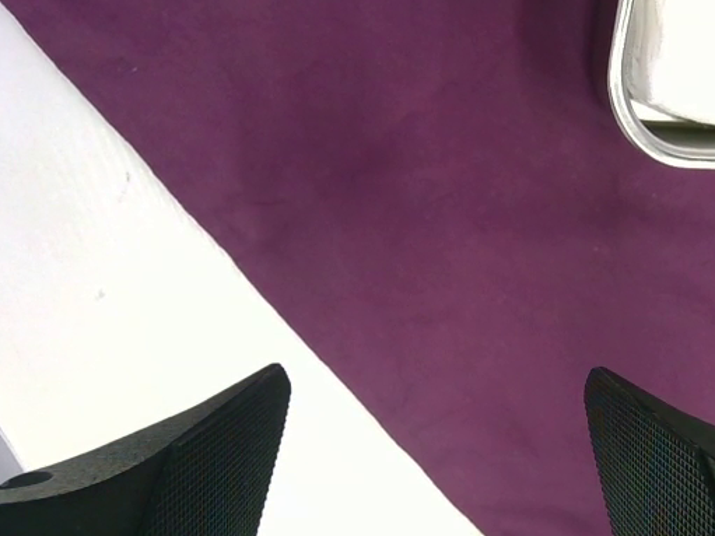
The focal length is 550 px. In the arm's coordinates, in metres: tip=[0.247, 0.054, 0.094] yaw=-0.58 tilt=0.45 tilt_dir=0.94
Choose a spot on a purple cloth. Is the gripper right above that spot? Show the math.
Purple cloth: pixel (392, 140)
Where the gripper would land: (433, 279)
Offset right in the picture ≈ -0.015 m
Offset up in the picture ≈ 0.055 m
Picture right, in the arm's axes = (cos(yaw), sin(yaw)) = (cos(-0.58), sin(-0.58)) = (0.836, -0.548)
Picture up, in the arm's axes = (-sin(yaw), cos(yaw)) = (0.548, 0.836)
Move = offset right × picture right + offset up × picture up = -0.015 × (0.836, -0.548) + 0.055 × (0.548, 0.836) = (0.018, 0.054) m
New position = tip + move = (0.247, 0.054) + (0.018, 0.054) = (0.265, 0.108) m
Distance to move = √(0.018² + 0.054²) = 0.057 m
Lined up (within 0.02 m)? 0.057 ≥ 0.02, so no
